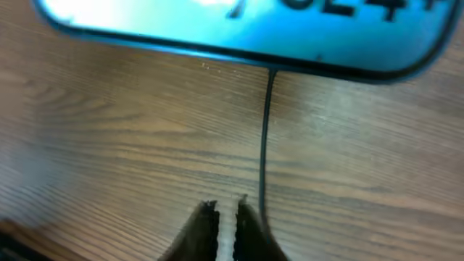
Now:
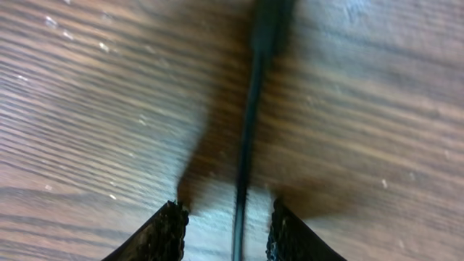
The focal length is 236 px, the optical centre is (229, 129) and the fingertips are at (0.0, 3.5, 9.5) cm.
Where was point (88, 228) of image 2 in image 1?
[192, 151]
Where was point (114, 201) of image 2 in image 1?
[208, 134]
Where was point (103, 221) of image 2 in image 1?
[201, 146]
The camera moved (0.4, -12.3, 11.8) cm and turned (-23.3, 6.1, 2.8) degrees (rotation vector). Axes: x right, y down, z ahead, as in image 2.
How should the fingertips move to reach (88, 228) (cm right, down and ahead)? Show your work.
In image 1: (192, 151)
Lens distortion: small
Corrected for the turn = (192, 151) rotated by (23.3, -6.1, -2.8) degrees = (162, 54)
Disparity in y = 54 - 228 = -174 px
Pixels from centre = 54 - 129 = -75 px
Depth = (focal length * move down - pixels from centre * move ahead) / disparity = (236 * (-12.3) - (-75) * 11.8) / (-174) = (-2902.8 - (-885)) / (-174) = -2017.8 / (-174) = 11.6 cm
Right of the camera ≈ -7.1 cm
Down from the camera ≈ 4.9 cm
From the fingertips = (right, down, depth) - fingertips = (-7.1, 4.9, 11.6) - (0.0, 3.5, 9.5) = (-7.1, 1.4, 2.1) cm
Between the fingers? no
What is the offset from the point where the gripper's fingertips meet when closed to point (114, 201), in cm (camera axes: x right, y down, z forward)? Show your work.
In image 1: (208, 134)
Lens distortion: small
Corrected for the turn = (208, 134) rotated by (23.3, -6.1, -2.8) degrees = (177, 34)
Disparity in y = 34 - 201 = -167 px
Pixels from centre = 34 - 129 = -95 px
Depth = (focal length * move down - pixels from centre * move ahead) / disparity = (236 * (-12.3) - (-95) * 11.8) / (-167) = (-2902.8 - (-1121)) / (-167) = -1781.8 / (-167) = 10.7 cm
Right of the camera = (x - centre x) * depth / focal length = (114 - 229) * 10.7 / 236 = -5.2 cm
Down from the camera = (y - centre y) * depth / focal length = (201 - 129) * 10.7 / 236 = 3.3 cm
From the fingertips = (right, down, depth) - fingertips = (-5.2, 3.3, 10.7) - (0.0, 3.5, 9.5) = (-5.2, -0.2, 1.2) cm
Between the fingers? no
